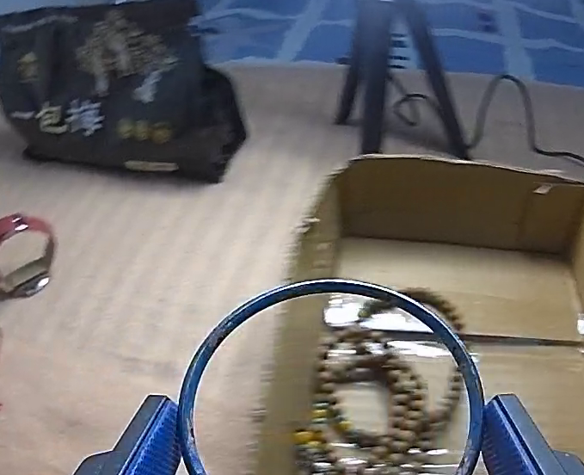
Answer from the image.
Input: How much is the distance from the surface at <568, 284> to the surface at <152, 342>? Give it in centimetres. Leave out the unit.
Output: 26.4
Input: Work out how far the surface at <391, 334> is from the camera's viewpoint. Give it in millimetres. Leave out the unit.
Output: 291
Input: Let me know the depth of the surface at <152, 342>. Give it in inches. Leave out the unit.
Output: 12.2
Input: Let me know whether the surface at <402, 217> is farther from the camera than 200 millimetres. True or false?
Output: true
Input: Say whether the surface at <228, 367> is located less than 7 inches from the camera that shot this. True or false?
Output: false
